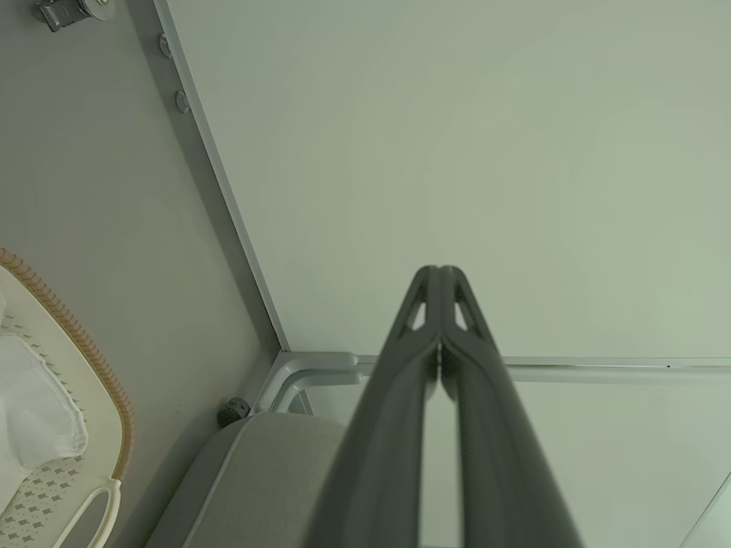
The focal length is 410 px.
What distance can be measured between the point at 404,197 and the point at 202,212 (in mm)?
387

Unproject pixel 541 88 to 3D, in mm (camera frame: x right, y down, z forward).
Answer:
(246, -261, 526)

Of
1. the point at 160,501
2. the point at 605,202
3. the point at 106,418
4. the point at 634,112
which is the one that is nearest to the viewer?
the point at 106,418

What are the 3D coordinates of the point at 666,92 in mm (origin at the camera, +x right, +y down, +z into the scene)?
(411, -250, 484)

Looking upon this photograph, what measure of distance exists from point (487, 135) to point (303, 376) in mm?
707

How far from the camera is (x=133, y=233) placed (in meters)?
0.65

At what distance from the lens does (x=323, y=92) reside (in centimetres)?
60.6

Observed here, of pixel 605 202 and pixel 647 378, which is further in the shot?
pixel 647 378

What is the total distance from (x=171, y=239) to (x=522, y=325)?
2.194ft

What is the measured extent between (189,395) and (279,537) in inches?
12.37

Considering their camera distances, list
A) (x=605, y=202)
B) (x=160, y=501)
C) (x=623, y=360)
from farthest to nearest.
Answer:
(x=623, y=360), (x=160, y=501), (x=605, y=202)

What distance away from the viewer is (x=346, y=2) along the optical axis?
1.728ft

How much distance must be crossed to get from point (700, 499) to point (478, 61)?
4.515 feet

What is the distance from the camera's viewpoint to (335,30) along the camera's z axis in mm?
551

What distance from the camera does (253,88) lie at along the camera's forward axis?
62.8 cm

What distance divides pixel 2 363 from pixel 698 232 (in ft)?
3.00

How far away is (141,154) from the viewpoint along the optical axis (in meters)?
0.66

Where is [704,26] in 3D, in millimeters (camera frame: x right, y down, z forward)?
(426, -315, 427)

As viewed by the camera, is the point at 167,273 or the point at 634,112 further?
the point at 167,273

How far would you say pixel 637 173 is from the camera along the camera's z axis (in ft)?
1.83

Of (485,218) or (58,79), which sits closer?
(58,79)

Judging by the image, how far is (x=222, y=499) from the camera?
0.64 meters

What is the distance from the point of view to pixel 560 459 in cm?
104.5
